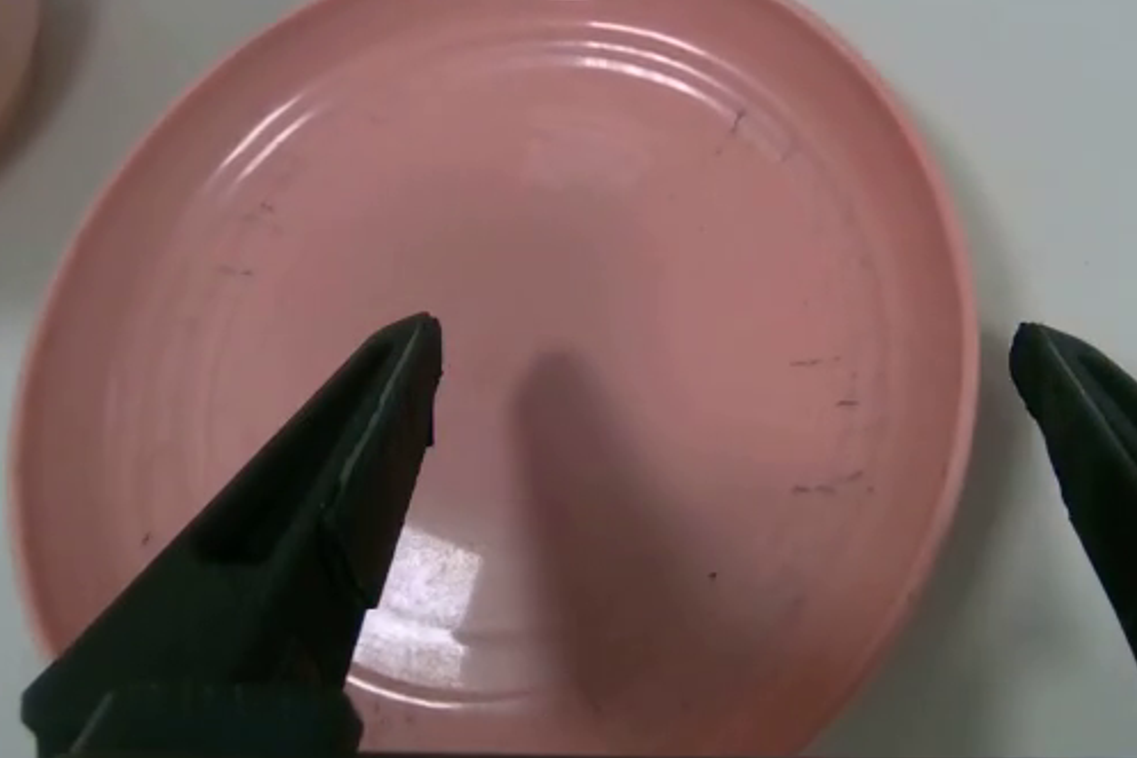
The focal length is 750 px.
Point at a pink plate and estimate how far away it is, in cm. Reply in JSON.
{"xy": [634, 179], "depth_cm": 16.7}
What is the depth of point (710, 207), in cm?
16.3
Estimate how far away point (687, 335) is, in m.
0.15
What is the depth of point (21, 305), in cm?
17.6
